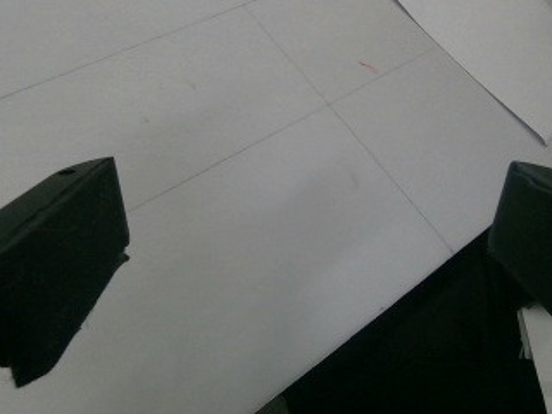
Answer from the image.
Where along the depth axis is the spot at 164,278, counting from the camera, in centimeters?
roughly 17.1 cm

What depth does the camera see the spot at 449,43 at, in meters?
roughly 0.249 m

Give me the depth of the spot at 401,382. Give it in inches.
roughly 6.6 in

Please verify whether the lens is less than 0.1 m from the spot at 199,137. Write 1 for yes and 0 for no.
0

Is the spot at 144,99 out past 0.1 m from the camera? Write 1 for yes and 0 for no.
1

